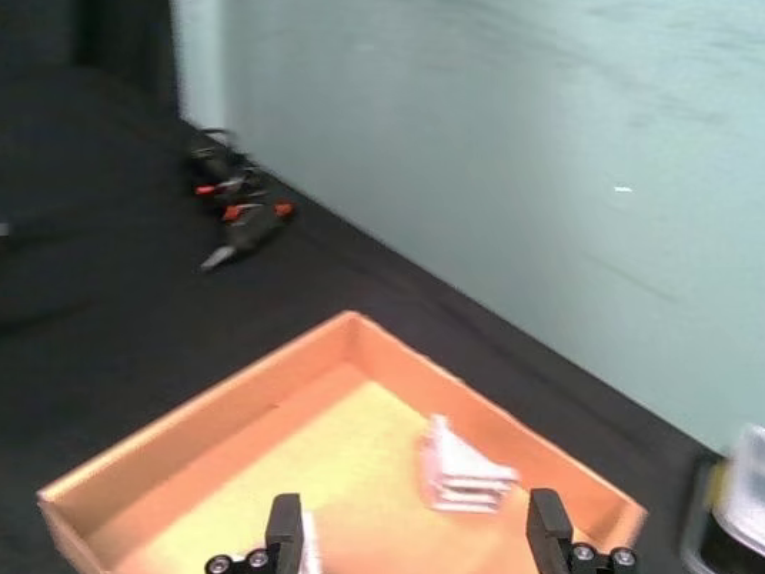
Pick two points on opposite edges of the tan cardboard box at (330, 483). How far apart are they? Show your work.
True size ≈ 26.1 cm
Endpoints: (39, 503), (583, 466)
Size in pixels = √((583 - 39)² + (503 - 466)²) = 545 px
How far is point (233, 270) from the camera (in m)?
0.44
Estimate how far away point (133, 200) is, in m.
0.49
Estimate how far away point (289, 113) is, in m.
0.92
